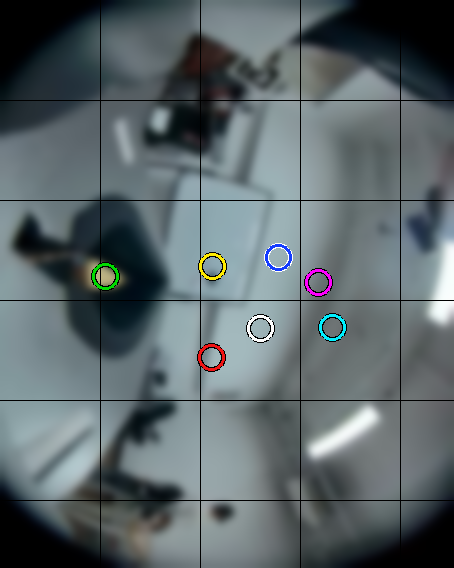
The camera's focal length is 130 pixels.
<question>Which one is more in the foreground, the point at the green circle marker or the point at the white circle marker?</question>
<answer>The point at the green circle marker.</answer>
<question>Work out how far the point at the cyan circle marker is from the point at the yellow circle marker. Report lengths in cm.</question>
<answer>194 centimeters.</answer>
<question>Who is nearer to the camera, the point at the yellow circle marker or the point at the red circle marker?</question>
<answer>The point at the yellow circle marker.</answer>
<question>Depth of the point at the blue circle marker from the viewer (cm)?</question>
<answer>153 centimeters.</answer>
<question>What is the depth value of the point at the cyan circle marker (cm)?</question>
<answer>166 centimeters.</answer>
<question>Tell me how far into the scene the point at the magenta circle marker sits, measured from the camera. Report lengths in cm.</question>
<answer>176 centimeters.</answer>
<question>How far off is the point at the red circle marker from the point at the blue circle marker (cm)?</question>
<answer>167 centimeters.</answer>
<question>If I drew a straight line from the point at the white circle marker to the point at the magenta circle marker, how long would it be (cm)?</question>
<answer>109 centimeters.</answer>
